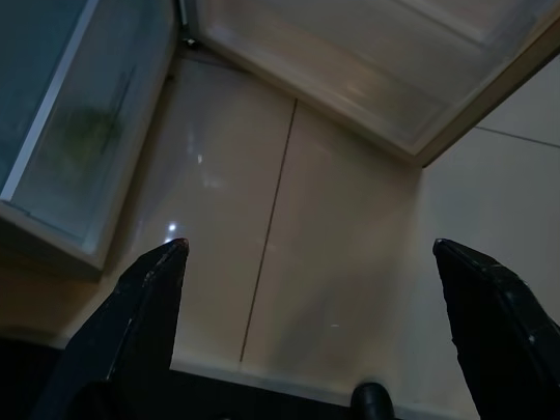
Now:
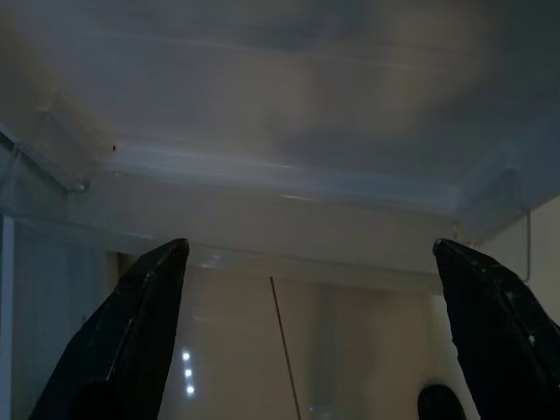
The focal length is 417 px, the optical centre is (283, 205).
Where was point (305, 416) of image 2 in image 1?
[273, 235]
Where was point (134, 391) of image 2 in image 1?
on the gripper
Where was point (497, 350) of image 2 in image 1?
on the gripper
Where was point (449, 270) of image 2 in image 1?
on the gripper
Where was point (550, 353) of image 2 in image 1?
on the gripper
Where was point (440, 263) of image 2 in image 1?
on the gripper
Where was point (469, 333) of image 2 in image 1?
on the gripper
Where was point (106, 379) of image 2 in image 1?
on the gripper
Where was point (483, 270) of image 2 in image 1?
on the gripper
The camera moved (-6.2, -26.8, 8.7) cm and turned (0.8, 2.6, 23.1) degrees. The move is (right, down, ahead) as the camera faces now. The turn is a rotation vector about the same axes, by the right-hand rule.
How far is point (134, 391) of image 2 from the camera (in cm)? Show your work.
Same point in image 1: it moves with the camera, so can't triangulate
Depth ≈ 7.4 cm
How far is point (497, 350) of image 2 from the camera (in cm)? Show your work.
Same point in image 1: it moves with the camera, so can't triangulate
Depth ≈ 8.1 cm
